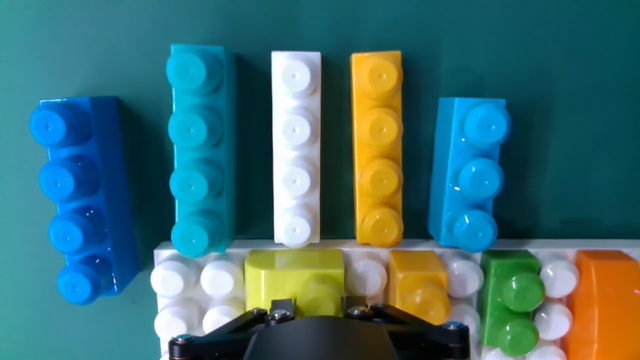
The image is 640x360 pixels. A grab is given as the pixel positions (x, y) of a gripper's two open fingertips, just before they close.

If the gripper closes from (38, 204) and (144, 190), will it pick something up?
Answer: Yes

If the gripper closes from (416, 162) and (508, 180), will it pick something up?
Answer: Yes

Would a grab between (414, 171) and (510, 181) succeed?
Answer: Yes

